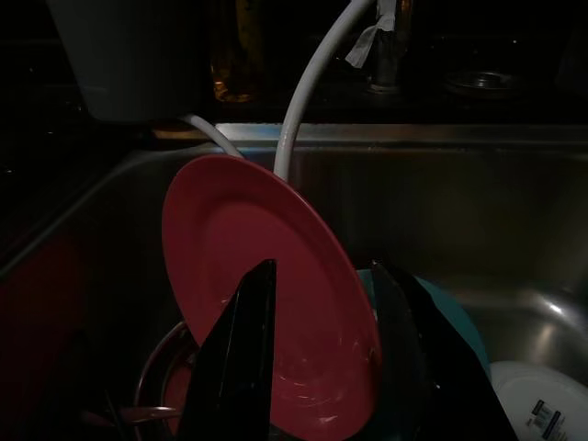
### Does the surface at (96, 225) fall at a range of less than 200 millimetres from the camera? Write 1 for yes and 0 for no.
0

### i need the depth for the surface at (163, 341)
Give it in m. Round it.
Estimated at 0.35 metres.

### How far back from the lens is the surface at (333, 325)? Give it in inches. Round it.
Estimated at 9 inches.

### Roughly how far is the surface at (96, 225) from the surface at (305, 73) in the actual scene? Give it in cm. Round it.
That's roughly 21 centimetres.

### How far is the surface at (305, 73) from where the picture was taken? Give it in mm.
It's about 261 millimetres away.

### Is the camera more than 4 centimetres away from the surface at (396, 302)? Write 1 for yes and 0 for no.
1

